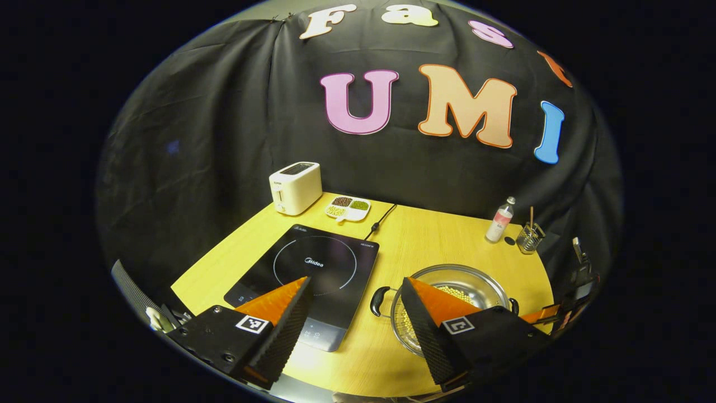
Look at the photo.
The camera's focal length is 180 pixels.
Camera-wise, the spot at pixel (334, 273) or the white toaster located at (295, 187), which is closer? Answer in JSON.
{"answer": "spot at pixel (334, 273)"}
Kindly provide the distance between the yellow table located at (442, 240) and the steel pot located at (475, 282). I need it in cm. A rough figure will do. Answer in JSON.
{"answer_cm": 22}
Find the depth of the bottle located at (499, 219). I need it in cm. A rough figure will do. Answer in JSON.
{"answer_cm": 44}
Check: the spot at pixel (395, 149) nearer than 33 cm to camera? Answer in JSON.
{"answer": false}
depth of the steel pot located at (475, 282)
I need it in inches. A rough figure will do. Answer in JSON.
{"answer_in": 12}
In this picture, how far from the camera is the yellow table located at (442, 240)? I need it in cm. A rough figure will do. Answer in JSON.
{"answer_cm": 51}
